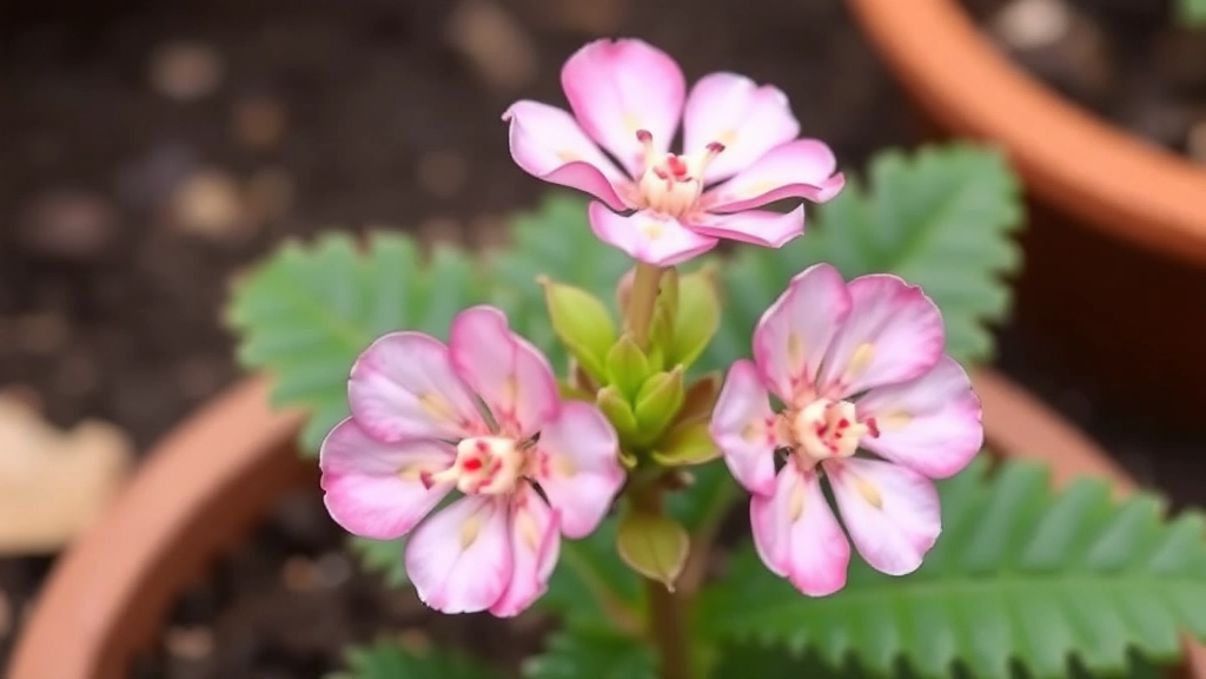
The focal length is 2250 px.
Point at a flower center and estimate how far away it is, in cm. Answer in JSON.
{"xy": [485, 467], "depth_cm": 17.1}
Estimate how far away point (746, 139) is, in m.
0.184
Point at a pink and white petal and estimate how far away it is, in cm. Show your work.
Location: (781, 178)
Edge pixels: (702, 200), (836, 162)
Apparent size = sqrt((836 - 702)^2 + (200 - 162)^2) = 139 px
Actual size: about 1.1 cm
Distance from the camera = focal length * actual size / apparent size = 2250 * 1.1 / 139 = 17.8 cm
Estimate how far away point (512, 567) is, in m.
0.169
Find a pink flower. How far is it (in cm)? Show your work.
Location: (660, 178)
Edge pixels: (508, 110), (834, 195)
Apparent size = sqrt((834 - 508)^2 + (195 - 110)^2) = 337 px
Actual size: about 2.7 cm
Distance from the camera = focal length * actual size / apparent size = 2250 * 2.7 / 337 = 18.0 cm
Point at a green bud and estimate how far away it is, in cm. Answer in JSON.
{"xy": [581, 324], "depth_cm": 18.9}
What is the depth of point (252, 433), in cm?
25.6
